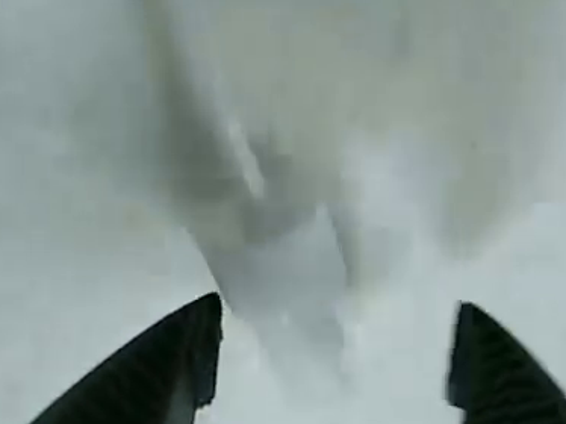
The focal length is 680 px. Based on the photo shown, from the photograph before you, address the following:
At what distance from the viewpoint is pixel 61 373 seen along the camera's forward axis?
0.15 meters

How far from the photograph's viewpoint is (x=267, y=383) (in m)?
0.15

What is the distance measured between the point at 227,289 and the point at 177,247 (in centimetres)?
1.4

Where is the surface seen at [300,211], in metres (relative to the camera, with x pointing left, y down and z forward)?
(-0.003, 0.000, 0.131)

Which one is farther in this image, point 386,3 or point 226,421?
point 226,421

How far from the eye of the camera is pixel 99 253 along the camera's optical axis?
0.446 feet

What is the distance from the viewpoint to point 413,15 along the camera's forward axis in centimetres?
11.6

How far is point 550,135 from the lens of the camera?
0.12 meters

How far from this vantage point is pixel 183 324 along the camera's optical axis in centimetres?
12.4

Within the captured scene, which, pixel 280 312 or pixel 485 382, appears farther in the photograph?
pixel 280 312

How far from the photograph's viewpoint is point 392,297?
0.456 ft

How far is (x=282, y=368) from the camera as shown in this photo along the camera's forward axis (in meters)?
0.15

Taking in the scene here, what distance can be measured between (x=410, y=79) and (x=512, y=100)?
1.8 centimetres

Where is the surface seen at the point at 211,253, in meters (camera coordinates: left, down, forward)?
(0.014, 0.008, 0.135)

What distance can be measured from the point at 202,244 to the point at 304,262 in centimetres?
2.1

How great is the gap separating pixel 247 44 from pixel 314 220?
0.04 meters

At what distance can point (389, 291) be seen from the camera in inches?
5.45

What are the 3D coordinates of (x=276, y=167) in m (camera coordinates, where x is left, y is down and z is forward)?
(0.001, -0.008, 0.128)

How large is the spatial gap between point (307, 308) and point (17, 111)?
0.220ft

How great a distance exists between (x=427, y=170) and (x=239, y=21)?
4.3 cm
